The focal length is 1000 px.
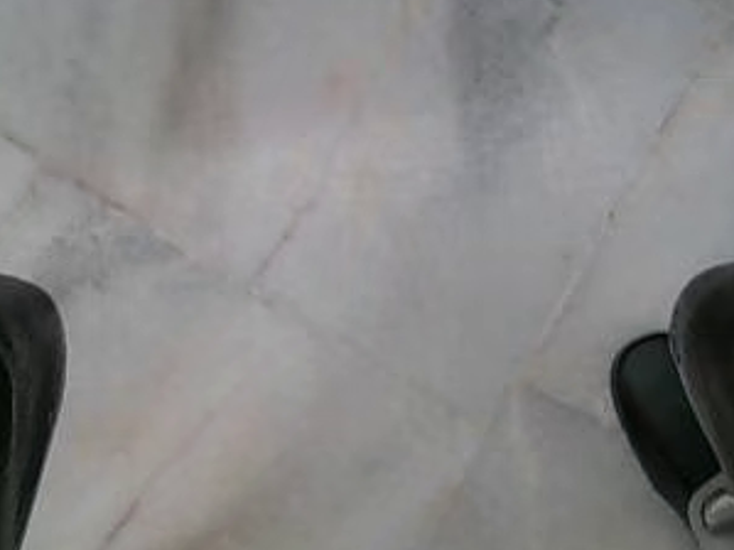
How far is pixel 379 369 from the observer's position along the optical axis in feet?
2.287

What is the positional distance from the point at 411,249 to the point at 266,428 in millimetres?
163

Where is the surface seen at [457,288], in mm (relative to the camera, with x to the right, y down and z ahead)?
(62, 9, 690)

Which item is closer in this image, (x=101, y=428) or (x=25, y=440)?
(x=25, y=440)

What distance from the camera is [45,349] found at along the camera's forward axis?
97mm

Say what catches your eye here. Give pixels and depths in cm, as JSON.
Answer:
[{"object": "floor", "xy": [258, 38], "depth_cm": 71.3}]

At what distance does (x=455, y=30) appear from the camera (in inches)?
27.16

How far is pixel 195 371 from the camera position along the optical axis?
71.7 cm

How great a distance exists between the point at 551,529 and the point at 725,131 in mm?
287

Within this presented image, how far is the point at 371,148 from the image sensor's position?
2.291ft

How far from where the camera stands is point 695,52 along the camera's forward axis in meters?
0.669

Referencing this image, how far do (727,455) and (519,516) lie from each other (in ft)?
1.983

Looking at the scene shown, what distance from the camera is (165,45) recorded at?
0.724 m

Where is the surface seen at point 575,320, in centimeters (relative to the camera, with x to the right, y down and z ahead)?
(13.9, 3.0, 67.7)

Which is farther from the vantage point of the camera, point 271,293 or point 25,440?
point 271,293

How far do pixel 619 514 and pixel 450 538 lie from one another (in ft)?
0.371

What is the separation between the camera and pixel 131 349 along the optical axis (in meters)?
0.725
